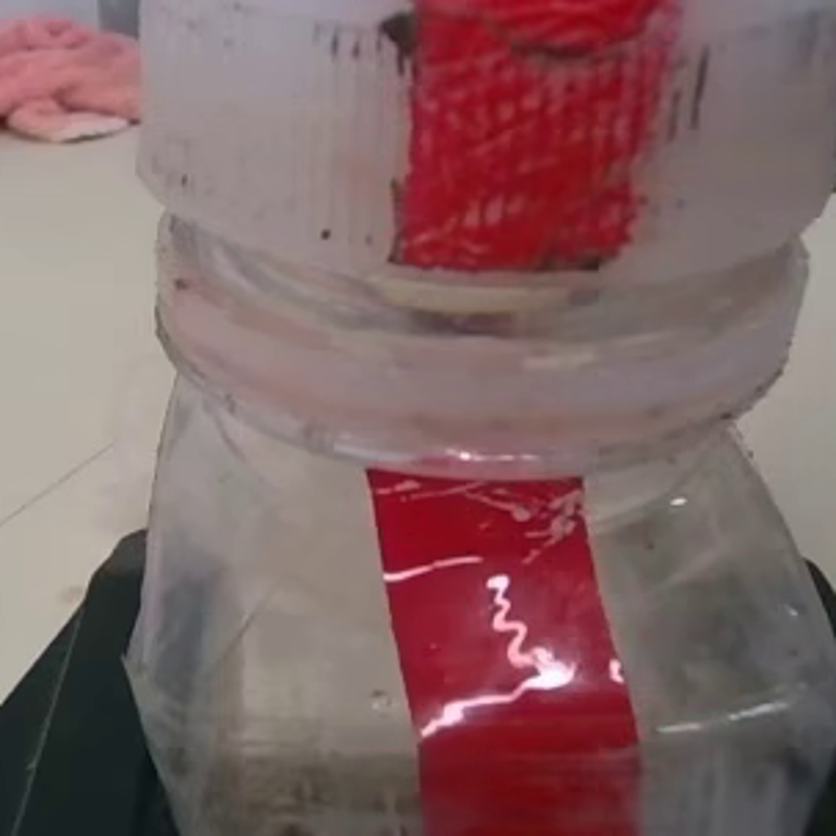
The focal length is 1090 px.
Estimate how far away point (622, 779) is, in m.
0.058
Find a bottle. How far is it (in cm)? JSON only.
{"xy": [484, 671], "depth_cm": 5.8}
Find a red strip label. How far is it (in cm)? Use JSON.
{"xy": [520, 713], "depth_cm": 5.7}
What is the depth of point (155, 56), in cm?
6.3
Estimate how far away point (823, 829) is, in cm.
6.3
